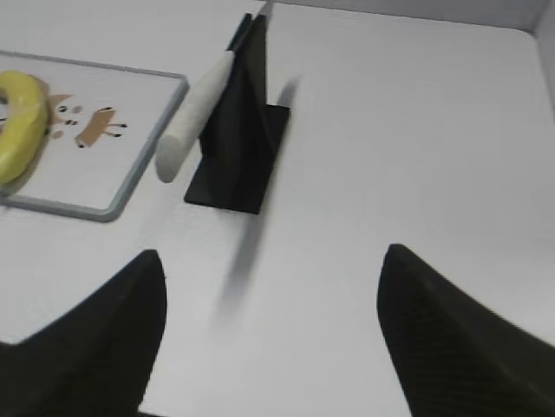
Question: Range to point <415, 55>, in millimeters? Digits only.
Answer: 567

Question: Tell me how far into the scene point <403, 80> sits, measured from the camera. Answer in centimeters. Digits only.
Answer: 53.7

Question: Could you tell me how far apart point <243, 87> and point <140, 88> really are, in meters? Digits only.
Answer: 0.202

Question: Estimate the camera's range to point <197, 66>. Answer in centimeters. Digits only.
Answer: 55.8

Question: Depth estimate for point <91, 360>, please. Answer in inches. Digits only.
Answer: 2.9

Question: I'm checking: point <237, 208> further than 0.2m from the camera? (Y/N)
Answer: Y.

